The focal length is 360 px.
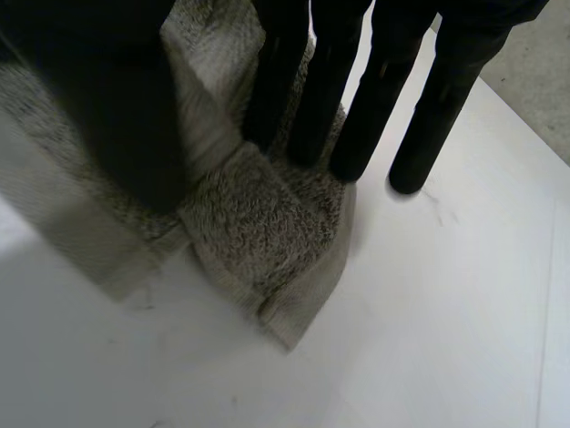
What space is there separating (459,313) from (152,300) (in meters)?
0.158

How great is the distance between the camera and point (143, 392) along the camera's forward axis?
0.102 metres

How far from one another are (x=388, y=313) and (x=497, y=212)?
176mm

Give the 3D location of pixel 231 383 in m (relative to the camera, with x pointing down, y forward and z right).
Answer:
(0.055, 0.116, -0.017)

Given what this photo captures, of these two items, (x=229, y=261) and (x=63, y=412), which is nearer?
(x=63, y=412)

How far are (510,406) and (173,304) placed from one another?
0.169 meters

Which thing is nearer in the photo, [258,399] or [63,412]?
[63,412]

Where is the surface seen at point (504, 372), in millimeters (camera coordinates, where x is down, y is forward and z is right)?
(82, 186, 114)

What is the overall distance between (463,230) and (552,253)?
0.395 feet

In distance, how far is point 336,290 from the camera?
0.158 m

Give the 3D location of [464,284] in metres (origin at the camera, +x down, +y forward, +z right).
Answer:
(0.041, 0.209, 0.105)

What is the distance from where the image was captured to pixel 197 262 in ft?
0.433

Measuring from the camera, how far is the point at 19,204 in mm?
110

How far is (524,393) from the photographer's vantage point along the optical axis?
184mm

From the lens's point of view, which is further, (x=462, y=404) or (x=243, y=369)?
(x=462, y=404)

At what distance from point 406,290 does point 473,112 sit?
307mm

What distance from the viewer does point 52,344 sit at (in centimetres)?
9.7

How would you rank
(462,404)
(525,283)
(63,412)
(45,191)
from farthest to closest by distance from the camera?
(525,283), (462,404), (45,191), (63,412)

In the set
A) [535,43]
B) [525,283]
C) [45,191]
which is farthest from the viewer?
[535,43]

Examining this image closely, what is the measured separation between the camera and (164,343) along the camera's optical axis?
0.367 ft

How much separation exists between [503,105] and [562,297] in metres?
0.347

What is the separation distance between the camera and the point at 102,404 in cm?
9.6

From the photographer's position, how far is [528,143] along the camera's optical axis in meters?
0.459
